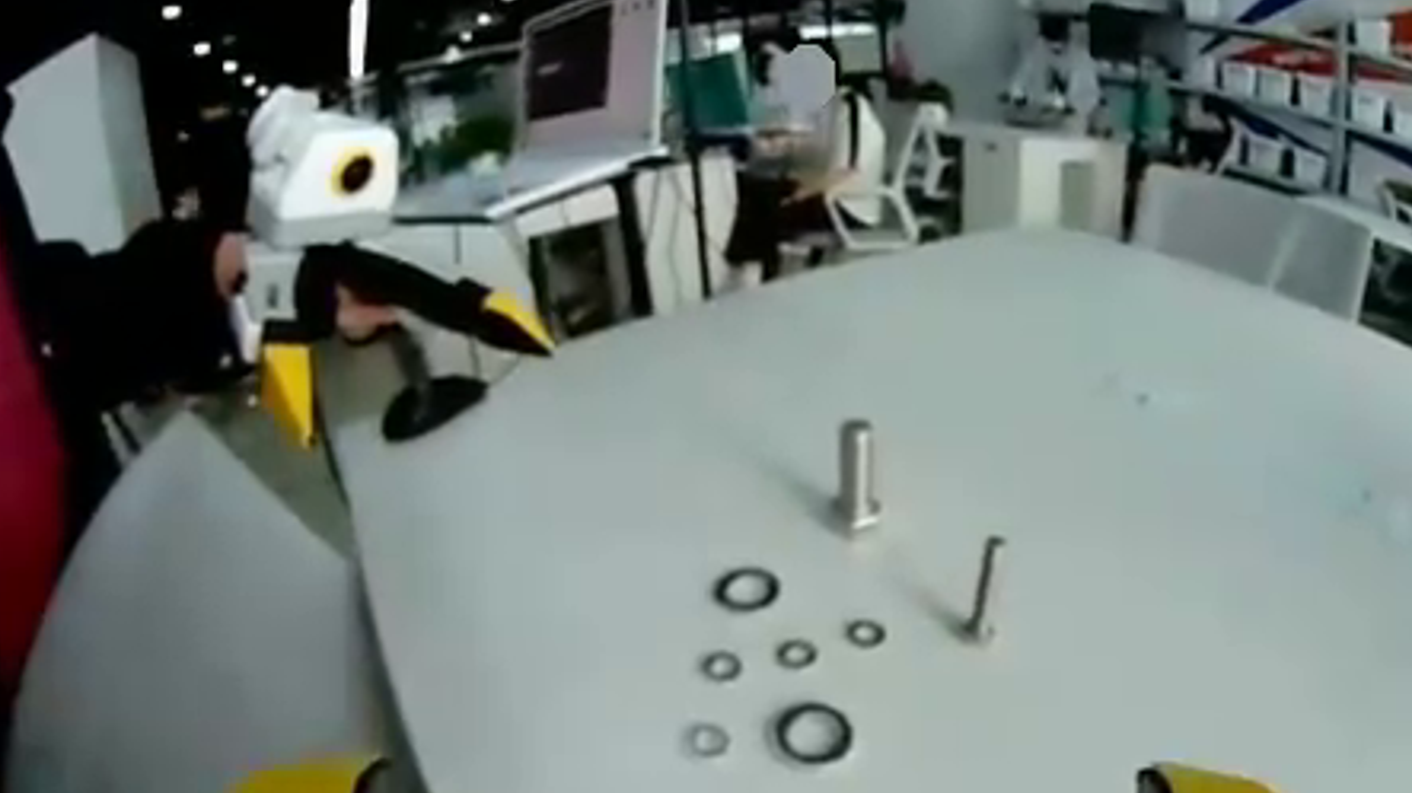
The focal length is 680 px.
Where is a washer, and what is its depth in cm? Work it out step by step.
Location: (811, 734)
Endpoints: (772, 735), (852, 735)
Size in the image = 852 - 772 = 80 px
True size ~ 3.5 cm
Depth = focal length * true size / size in the image = 680 * 3.5 / 80 = 29.8 cm
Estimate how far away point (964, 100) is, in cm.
393.0
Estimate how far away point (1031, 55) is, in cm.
353.5
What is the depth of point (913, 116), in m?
2.948
